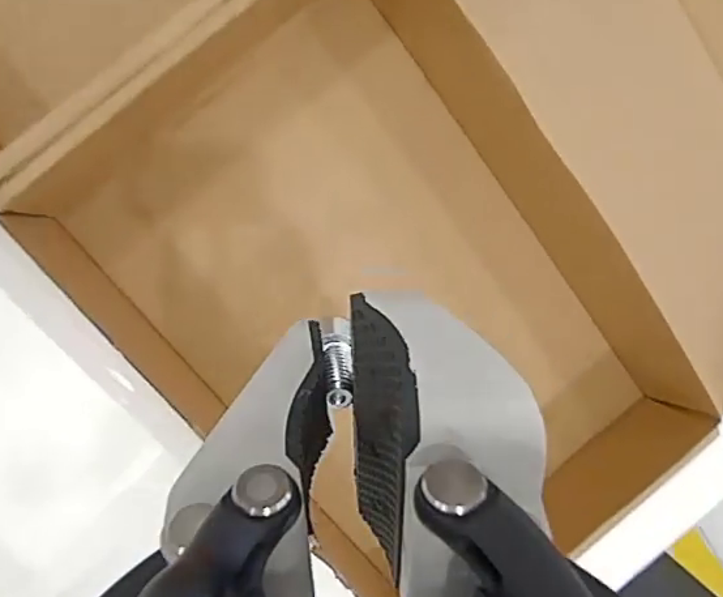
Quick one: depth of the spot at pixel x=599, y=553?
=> The depth is 40.3 centimetres.
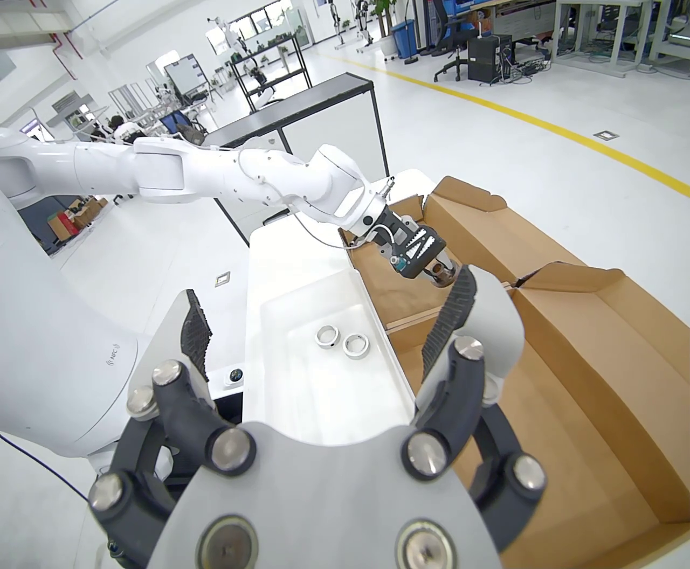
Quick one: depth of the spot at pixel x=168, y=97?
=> The depth is 489.4 centimetres.
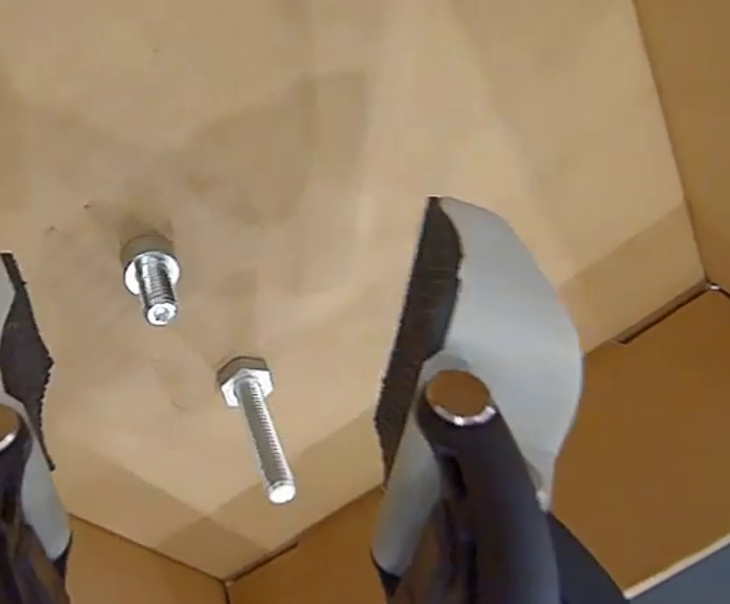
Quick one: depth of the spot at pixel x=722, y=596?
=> The depth is 74.9 centimetres.
